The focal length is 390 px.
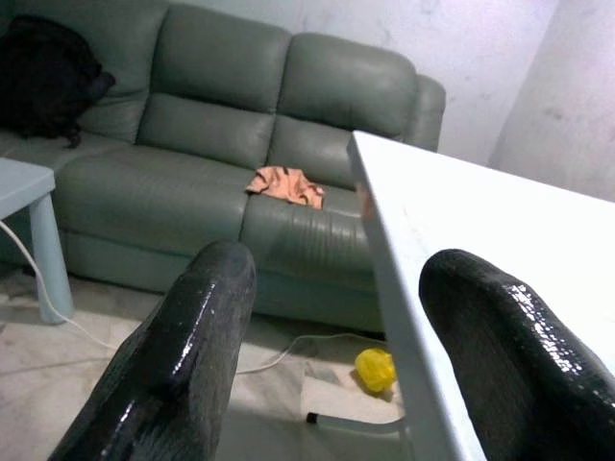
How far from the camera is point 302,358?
1179mm

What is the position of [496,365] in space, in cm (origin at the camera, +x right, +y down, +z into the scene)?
(3.3, 2.4, 7.0)

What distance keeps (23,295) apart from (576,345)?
1385 mm

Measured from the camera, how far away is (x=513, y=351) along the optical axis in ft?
0.21

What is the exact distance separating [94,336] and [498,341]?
1204 millimetres

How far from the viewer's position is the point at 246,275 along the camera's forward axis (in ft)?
0.30

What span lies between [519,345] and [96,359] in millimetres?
1150

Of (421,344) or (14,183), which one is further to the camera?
(14,183)

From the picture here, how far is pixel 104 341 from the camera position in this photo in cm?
105.7

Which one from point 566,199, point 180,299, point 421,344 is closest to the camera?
point 180,299

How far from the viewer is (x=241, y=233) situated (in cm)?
107.0

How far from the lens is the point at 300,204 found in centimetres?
115.2

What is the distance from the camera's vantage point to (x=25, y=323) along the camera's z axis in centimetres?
104.5

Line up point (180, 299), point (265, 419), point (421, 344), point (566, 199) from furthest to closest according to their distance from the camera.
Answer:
point (265, 419), point (566, 199), point (421, 344), point (180, 299)

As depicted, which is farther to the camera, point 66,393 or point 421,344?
point 66,393

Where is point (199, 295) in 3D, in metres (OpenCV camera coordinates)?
(-0.020, 0.012, 0.072)

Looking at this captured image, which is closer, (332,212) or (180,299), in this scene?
(180,299)

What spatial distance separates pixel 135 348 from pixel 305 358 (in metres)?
1.18

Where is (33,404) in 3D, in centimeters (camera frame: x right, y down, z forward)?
(-62.0, 39.1, 87.5)

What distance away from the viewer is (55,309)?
3.479ft

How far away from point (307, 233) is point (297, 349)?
38.0 centimetres

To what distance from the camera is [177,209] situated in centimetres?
105.0

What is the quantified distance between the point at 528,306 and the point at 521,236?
502mm
